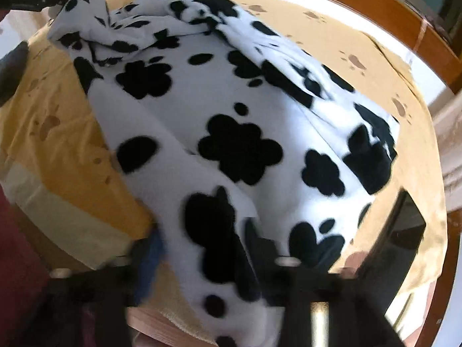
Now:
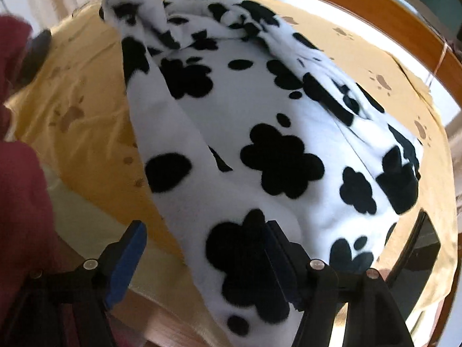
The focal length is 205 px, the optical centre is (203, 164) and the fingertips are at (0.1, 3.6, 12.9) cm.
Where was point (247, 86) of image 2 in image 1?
[206, 79]
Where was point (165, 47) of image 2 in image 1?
[124, 53]
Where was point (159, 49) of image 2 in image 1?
[117, 57]
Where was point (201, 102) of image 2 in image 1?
[160, 100]
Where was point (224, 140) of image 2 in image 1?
[182, 133]
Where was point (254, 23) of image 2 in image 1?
[213, 17]
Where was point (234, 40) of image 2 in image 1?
[197, 35]
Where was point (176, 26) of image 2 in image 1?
[137, 29]
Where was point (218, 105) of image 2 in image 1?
[176, 101]
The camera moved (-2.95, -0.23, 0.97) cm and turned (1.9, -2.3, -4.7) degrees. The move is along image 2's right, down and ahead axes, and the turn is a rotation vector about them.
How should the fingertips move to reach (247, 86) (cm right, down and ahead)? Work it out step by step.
Match in image 1: (206, 79)
Lens distortion: too large to triangulate
Estimated depth: about 22.1 cm
Right of the camera: about 5.1 cm
Down from the camera: about -9.1 cm
Offset = (right, down, depth) - fingertips = (5.1, -9.1, 22.1) - (0.1, 3.6, 12.9) = (5.0, -12.7, 9.2) cm
Is that point where the fingertips would close? no
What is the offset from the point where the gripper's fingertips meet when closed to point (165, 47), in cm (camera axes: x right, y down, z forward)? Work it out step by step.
Match in image 1: (124, 53)
Lens distortion: too large to triangulate
Estimated depth: about 24.3 cm
Right of the camera: about -5.2 cm
Down from the camera: about -15.9 cm
Offset = (right, down, depth) - fingertips = (-5.2, -15.9, 24.3) - (0.1, 3.6, 12.9) = (-5.3, -19.5, 11.4) cm
Is that point where the fingertips would close? no
